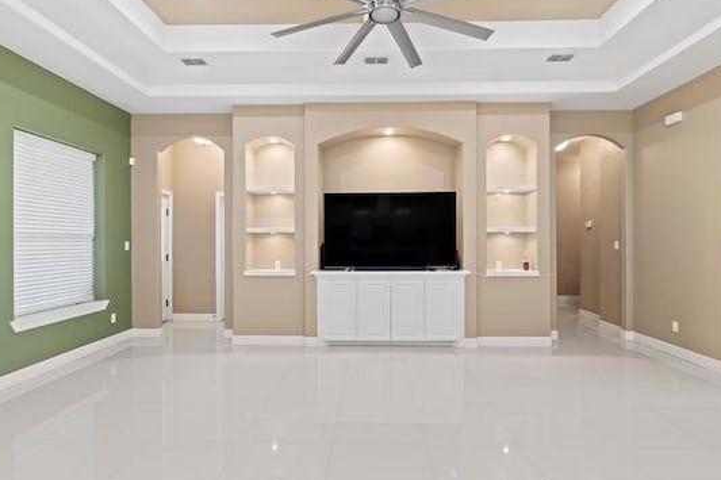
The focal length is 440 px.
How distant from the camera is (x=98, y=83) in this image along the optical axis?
193 inches

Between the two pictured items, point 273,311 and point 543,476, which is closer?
point 543,476

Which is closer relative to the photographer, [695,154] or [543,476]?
[543,476]

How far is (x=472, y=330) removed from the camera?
546 cm

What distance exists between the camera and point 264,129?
5.69 m

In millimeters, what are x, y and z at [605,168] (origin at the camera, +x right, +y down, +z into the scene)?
(3625, -1062, 6462)

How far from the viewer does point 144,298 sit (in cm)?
610

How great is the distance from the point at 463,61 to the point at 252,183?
10.1 feet

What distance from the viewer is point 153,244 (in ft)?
20.0

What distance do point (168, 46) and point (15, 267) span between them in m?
2.59

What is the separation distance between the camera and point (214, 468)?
8.32ft

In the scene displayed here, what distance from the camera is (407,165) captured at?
239 inches

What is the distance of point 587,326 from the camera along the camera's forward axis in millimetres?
6733

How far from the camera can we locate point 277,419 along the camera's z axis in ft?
10.5

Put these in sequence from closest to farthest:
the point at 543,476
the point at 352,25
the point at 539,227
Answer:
the point at 543,476
the point at 352,25
the point at 539,227

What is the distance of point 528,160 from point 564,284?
411cm

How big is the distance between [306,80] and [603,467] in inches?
182

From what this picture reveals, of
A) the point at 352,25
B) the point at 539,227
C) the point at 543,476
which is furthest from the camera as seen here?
the point at 539,227

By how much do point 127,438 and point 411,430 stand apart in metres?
1.87

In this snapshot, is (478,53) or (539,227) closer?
(478,53)

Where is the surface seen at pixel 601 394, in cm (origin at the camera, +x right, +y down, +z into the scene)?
(204, 131, 372)

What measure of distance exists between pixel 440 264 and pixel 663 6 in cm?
334

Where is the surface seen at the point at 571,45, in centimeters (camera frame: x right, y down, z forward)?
(212, -196, 438)
